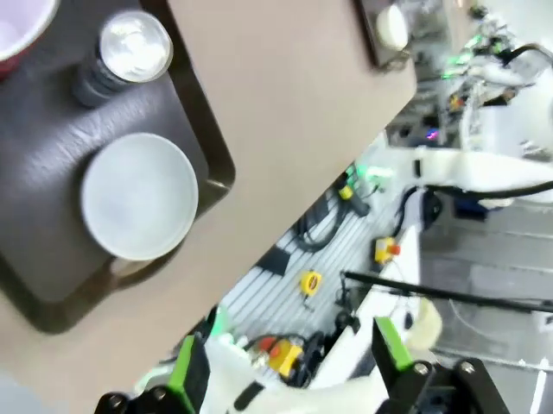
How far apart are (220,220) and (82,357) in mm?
246

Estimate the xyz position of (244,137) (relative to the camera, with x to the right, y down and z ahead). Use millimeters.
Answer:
(-35, -106, 426)

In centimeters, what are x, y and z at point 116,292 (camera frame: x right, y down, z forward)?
(-16.5, 8.5, 30.2)

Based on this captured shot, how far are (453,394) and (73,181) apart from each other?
31.8cm

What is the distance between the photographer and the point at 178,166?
302mm

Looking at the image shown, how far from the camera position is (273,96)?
462 millimetres

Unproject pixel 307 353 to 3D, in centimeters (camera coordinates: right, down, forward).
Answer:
(11.1, 41.5, 86.4)

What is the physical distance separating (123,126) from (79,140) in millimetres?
51

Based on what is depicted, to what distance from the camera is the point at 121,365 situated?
1.004 ft

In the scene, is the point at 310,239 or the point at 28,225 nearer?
the point at 28,225

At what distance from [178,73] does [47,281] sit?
0.26 metres

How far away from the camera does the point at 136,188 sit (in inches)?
11.61

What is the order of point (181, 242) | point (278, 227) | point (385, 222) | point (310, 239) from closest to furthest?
1. point (181, 242)
2. point (278, 227)
3. point (310, 239)
4. point (385, 222)

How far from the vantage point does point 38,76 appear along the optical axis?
211mm

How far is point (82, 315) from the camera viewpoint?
269mm

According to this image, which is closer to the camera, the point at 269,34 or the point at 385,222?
the point at 269,34

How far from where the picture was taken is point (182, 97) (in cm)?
33.5

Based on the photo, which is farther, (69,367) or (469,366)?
(69,367)

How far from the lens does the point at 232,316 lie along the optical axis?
66.5 cm

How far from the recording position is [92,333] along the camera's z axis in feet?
0.92

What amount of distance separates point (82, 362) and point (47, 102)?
266mm

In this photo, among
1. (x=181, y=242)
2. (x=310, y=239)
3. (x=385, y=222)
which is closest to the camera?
(x=181, y=242)

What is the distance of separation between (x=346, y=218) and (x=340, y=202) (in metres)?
0.08
